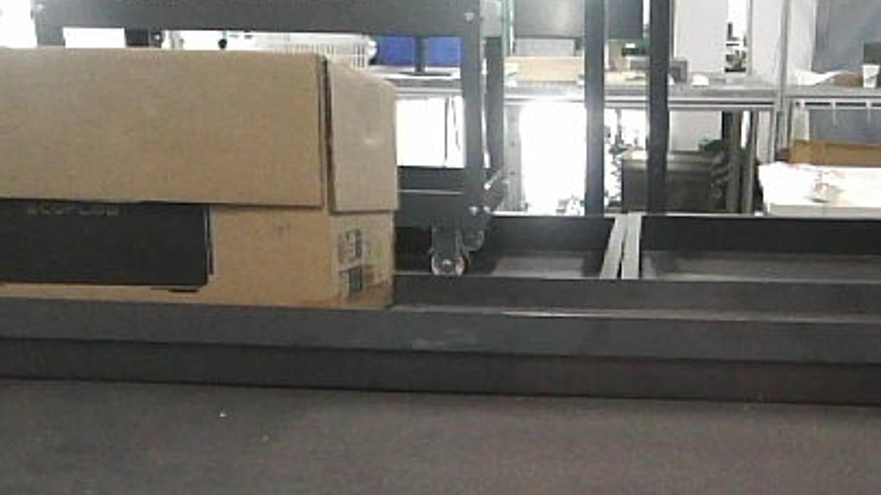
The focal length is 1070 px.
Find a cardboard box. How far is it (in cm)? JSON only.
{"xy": [138, 175], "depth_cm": 95.6}
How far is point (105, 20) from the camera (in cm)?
156.8
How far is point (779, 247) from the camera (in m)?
1.84
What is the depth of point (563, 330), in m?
0.96
